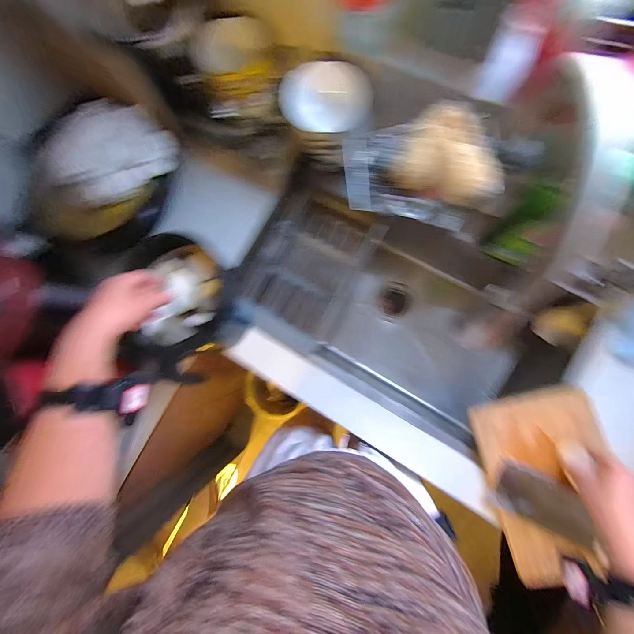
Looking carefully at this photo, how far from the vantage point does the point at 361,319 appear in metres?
0.732

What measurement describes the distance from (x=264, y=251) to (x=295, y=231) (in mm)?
88

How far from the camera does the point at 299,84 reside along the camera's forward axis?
1.453 ft

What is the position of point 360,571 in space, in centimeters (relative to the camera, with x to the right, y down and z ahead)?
(3.3, 19.3, 20.5)

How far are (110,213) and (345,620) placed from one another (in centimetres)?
68.4

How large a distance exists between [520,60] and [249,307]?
607mm

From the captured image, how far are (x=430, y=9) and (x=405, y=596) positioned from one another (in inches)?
26.67

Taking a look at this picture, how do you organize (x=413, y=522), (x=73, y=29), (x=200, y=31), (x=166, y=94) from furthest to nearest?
(x=166, y=94) → (x=200, y=31) → (x=73, y=29) → (x=413, y=522)

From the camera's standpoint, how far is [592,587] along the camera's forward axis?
13.16 inches

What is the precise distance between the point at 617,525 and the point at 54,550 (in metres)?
0.642

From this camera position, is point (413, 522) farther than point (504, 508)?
No

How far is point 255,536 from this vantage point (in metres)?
0.216

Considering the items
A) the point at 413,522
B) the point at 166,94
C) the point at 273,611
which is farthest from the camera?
the point at 166,94

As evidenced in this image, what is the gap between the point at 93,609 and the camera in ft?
0.580

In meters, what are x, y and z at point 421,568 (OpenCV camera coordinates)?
(0.083, 0.200, 0.216)

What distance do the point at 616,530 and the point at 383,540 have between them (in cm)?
36.4

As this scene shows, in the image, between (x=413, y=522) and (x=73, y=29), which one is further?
(x=73, y=29)

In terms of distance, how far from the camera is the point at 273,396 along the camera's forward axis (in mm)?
1172

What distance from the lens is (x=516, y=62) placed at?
1.264ft

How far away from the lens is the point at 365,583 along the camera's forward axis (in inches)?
7.78

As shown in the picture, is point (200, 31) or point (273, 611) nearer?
point (273, 611)

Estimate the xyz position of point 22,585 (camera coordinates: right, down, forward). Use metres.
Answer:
(-0.217, 0.198, 0.199)

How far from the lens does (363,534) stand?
0.799ft
